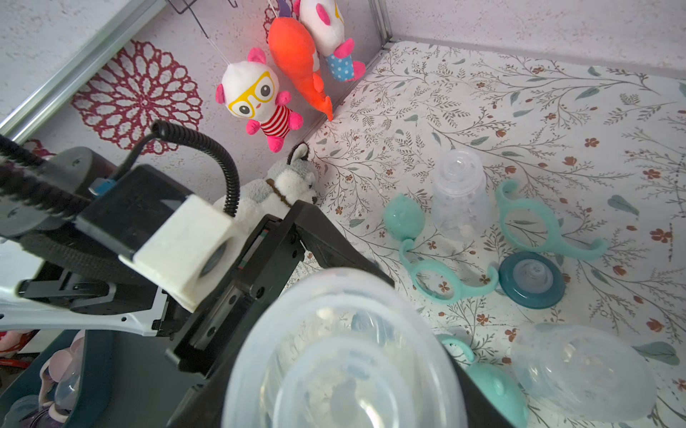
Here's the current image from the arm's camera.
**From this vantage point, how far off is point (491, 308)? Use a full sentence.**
Point (491, 308) is at a depth of 32.1 cm.

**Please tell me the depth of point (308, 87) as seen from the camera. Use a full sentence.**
The range from the camera to point (308, 87) is 58.3 cm.

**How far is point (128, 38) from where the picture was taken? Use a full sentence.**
In camera coordinates, point (128, 38) has a depth of 41.1 cm.

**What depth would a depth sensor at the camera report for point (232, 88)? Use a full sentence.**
Point (232, 88) lies at roughly 48.6 cm from the camera.

